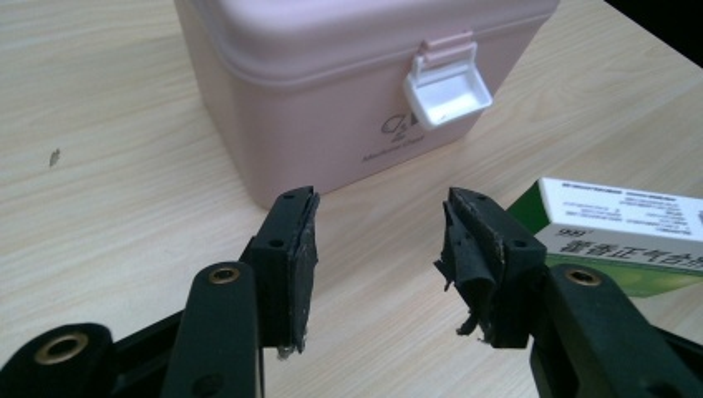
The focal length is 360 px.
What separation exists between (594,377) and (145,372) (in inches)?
2.80

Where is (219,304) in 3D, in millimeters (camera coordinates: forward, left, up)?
(63, 23, -18)

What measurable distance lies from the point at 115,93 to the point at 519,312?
0.341 metres

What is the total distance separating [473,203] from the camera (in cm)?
9.7

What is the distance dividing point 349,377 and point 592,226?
159mm

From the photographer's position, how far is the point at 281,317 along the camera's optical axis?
7.8cm

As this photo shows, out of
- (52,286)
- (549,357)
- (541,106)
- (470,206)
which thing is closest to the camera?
(549,357)

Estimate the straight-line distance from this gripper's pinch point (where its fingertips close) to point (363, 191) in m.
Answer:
0.172

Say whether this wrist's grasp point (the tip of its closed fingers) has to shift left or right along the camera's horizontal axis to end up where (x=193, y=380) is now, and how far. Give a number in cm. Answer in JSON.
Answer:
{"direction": "left", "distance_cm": 3.1}

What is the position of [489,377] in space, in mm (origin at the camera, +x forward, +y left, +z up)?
(227, -88, -113)

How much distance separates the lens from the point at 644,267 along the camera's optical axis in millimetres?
217

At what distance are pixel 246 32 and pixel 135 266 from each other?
0.170m

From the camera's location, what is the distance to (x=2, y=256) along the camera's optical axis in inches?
8.71

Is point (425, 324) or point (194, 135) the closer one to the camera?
point (425, 324)

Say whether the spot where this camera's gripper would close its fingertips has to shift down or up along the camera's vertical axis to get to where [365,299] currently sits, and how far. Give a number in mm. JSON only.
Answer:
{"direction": "down", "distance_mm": 60}

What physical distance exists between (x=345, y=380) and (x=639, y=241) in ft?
0.594

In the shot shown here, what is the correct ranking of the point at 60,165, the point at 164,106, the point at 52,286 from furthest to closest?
the point at 164,106
the point at 60,165
the point at 52,286

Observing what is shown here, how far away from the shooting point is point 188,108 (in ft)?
0.989

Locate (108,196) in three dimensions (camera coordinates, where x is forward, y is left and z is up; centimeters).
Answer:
(25.1, 17.1, 0.2)

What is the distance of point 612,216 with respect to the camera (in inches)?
7.46

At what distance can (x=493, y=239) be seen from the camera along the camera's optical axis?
81 millimetres

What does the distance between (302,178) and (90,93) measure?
20.7 centimetres

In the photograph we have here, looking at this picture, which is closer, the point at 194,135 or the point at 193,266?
the point at 193,266

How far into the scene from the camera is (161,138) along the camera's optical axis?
0.282 m

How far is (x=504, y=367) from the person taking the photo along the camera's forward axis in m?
0.231

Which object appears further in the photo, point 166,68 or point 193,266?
point 166,68

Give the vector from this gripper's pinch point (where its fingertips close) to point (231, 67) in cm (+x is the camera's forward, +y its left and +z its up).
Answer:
(4.3, 6.2, 6.5)
